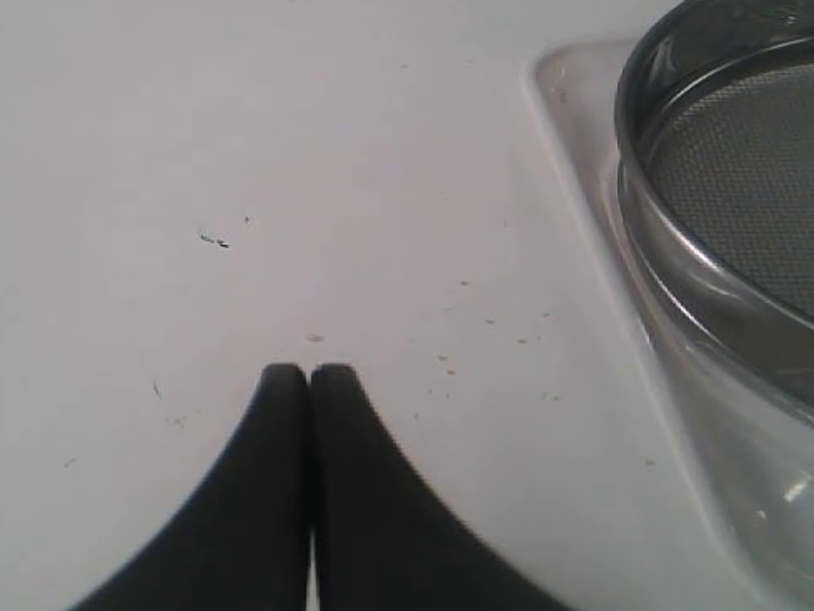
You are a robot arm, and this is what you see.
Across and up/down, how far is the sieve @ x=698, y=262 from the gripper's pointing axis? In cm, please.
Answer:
11.3 cm right / 2.5 cm down
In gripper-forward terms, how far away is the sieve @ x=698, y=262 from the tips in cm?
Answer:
11.3 cm
